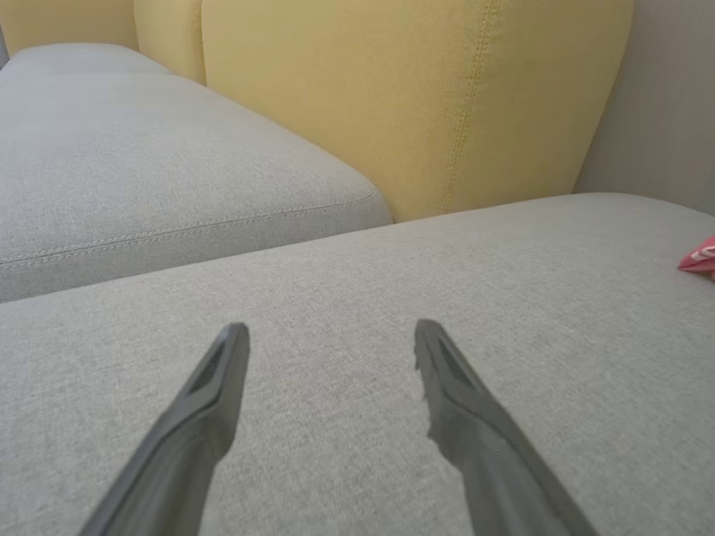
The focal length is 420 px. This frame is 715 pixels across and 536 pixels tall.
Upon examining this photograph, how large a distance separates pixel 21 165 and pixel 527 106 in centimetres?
62.3

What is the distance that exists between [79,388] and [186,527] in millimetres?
152

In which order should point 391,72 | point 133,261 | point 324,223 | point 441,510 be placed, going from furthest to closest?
point 391,72 → point 324,223 → point 133,261 → point 441,510

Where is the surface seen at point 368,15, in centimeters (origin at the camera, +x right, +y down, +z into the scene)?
(1.5, -36.1, 62.4)

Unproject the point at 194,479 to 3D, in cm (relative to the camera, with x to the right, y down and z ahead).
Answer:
(-2.8, 3.6, 6.8)

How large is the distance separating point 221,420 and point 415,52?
575mm

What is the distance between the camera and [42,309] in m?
0.24

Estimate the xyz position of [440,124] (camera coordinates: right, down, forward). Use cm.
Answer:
(10.4, -18.3, 55.6)

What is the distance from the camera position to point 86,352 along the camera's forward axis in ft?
0.66

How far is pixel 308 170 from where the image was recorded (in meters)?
0.56

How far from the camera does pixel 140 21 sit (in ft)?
6.71

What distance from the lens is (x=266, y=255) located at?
32.3 cm

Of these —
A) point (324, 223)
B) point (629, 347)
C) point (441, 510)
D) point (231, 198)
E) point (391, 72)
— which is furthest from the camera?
point (391, 72)

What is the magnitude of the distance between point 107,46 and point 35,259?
2.11 meters

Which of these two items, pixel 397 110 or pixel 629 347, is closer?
pixel 629 347

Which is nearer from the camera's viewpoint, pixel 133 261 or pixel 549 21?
pixel 133 261

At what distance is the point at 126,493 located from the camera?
2.24 inches

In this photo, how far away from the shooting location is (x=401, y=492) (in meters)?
0.15

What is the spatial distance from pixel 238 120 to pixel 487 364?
26.72 inches

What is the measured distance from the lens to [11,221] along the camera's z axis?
38.1 cm

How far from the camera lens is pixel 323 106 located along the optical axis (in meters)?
0.76

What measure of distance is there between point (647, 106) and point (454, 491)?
68.8 centimetres

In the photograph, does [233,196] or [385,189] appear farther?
[385,189]
